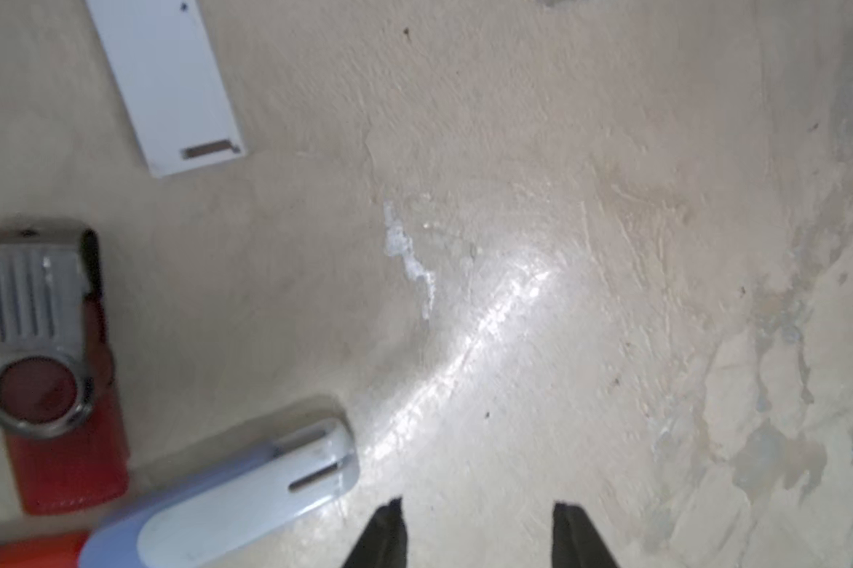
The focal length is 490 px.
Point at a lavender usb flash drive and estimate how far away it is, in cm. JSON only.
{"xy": [218, 501], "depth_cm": 11.0}
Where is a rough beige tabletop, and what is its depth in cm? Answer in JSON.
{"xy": [474, 321], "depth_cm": 12.9}
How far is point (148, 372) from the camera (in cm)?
10.5
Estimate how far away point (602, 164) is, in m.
0.13
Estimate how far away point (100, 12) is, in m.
0.09
